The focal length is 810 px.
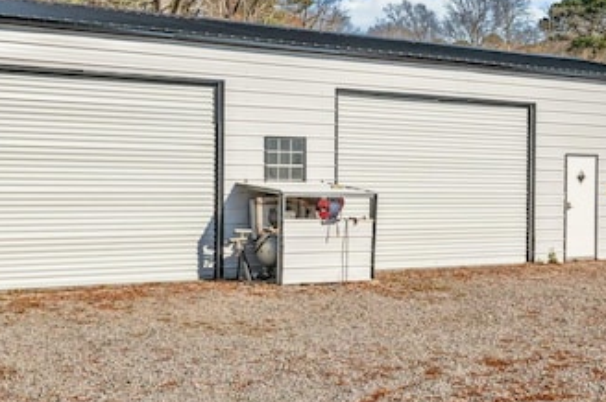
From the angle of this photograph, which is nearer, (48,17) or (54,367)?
(54,367)

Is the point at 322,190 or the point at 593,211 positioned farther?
the point at 593,211

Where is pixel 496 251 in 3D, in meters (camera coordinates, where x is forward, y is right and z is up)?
(14.60, 3.29, -0.86)

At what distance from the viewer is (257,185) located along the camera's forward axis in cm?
1156

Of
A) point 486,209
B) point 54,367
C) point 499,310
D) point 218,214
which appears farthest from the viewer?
point 486,209

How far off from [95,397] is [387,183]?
28.0 feet

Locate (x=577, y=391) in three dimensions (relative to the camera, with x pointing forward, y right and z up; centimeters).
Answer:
(603, 189, -132)

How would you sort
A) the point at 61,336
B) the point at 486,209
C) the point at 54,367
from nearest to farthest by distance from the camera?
the point at 54,367, the point at 61,336, the point at 486,209

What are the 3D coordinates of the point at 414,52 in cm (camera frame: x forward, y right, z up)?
(1416, 189, 256)

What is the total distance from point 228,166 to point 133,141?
144cm

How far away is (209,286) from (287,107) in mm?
2974

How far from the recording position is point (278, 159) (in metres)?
12.0

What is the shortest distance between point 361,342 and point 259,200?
4359 millimetres

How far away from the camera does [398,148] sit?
1339 cm

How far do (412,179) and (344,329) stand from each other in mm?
5784

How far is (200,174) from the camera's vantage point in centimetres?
1146

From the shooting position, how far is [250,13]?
87.5 ft

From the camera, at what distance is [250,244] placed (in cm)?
1172

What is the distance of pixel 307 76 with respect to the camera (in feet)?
40.1

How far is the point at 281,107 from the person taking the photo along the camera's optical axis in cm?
1200

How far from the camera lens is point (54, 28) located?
10100 mm

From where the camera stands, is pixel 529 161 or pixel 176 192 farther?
pixel 529 161

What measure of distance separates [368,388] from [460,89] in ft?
29.4
